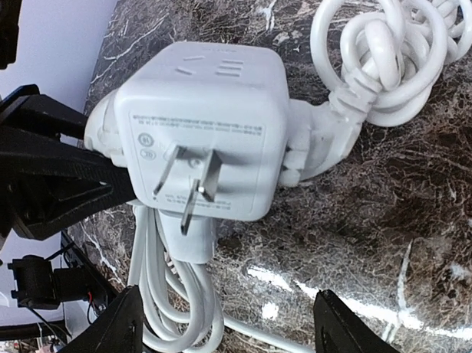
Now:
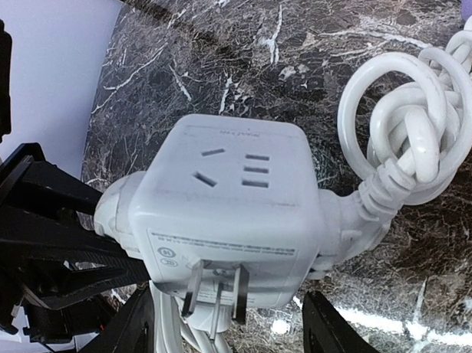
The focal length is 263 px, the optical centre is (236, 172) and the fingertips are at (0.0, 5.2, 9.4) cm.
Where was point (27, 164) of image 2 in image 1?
[25, 98]
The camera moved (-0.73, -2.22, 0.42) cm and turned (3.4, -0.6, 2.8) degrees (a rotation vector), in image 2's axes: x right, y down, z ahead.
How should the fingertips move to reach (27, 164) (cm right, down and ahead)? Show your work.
In image 1: (25, 98)
Lens distortion: too large to triangulate
Depth by eye ≈ 10.8 cm
Right of the camera ≈ -11.0 cm
Down from the camera ≈ -0.4 cm
Offset = (right, down, depth) - fingertips = (-11.0, -0.4, 10.8) - (0.0, 5.2, 9.4) = (-11.0, -5.6, 1.4) cm
Would the fingertips close on that exact spot? no
